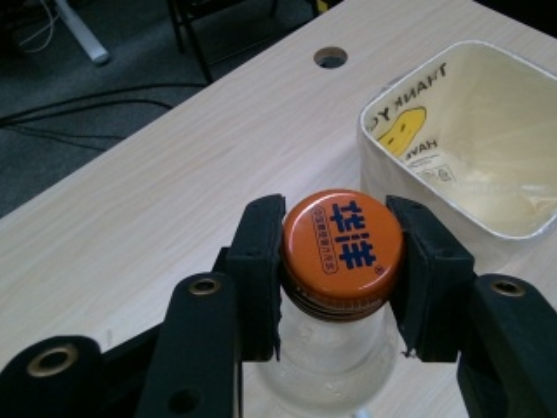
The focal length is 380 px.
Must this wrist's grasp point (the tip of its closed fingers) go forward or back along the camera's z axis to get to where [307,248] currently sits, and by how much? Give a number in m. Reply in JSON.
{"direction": "back", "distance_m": 0.027}

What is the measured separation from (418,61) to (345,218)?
0.52 metres

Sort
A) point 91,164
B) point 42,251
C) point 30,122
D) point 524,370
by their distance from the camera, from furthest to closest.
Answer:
point 30,122, point 91,164, point 42,251, point 524,370

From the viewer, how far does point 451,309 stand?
0.246ft

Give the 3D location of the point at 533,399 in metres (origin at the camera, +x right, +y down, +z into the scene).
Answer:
(0.033, 0.025, 0.047)

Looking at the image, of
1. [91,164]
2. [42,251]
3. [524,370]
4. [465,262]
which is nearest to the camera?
[524,370]

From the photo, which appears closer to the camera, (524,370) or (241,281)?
(524,370)

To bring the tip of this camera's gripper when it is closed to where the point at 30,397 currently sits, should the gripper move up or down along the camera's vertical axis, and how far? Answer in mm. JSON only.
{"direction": "down", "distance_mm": 17}

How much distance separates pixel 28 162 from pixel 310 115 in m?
1.30

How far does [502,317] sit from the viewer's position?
0.06 m

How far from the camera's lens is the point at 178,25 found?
4.821 ft

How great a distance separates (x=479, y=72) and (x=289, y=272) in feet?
1.14

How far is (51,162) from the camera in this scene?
1391 millimetres

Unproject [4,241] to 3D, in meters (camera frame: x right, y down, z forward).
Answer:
(-0.319, 0.038, 0.460)

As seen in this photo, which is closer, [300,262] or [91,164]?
[300,262]

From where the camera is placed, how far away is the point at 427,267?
0.243ft

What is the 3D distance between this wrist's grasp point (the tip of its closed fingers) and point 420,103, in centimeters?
29.2

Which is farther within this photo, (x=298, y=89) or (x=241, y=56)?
(x=241, y=56)

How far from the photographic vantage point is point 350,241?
0.09 meters

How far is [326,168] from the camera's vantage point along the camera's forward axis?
0.46 m

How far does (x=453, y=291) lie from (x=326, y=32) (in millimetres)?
588

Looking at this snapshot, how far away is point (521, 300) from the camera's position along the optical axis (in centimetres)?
6.4

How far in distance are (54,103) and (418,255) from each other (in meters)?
1.78

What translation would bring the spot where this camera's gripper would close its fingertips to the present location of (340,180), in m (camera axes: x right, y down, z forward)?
(0.056, -0.041, 0.330)

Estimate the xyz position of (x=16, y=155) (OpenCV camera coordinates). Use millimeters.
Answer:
(-950, -193, 1429)

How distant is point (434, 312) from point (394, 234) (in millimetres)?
19

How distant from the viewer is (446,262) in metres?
0.07
